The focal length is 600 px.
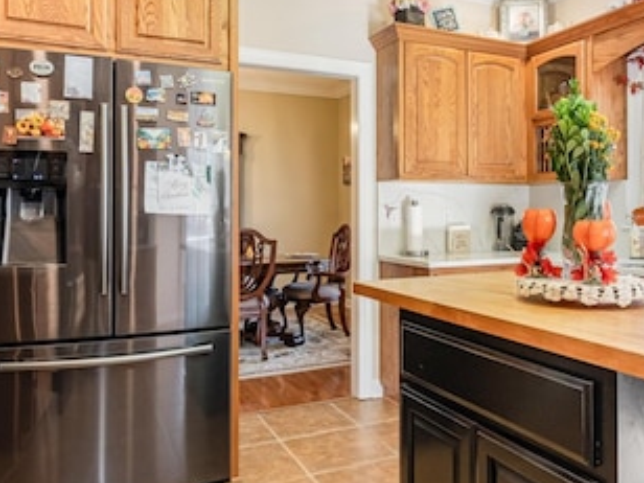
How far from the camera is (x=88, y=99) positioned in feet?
8.22

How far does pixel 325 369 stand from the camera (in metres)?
4.80

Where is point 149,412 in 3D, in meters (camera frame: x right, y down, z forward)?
(-0.70, 0.71, 2.63)

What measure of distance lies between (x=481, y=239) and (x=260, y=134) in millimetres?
3941

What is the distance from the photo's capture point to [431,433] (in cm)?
160

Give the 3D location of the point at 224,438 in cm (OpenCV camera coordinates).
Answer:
(-41, 86, 277)

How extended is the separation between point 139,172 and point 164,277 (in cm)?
45

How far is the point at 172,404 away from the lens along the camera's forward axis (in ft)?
8.75

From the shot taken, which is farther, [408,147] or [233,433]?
[408,147]

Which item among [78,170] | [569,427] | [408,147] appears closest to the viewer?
[569,427]

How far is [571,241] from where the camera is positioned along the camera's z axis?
1456 millimetres

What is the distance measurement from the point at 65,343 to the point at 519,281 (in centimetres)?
183

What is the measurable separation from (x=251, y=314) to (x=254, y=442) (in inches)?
80.1

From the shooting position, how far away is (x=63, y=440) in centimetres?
254

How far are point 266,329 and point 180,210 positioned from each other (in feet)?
10.3

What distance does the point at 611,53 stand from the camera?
3.39 m

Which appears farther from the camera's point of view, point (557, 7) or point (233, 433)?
point (557, 7)

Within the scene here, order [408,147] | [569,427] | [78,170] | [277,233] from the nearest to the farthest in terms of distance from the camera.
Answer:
[569,427] < [78,170] < [408,147] < [277,233]

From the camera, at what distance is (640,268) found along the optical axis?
3.03m

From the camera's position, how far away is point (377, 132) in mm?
3970

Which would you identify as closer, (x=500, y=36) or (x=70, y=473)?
(x=70, y=473)

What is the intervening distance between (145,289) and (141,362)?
30cm

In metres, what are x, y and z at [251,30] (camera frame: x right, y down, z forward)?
(-0.40, -1.28, 3.64)
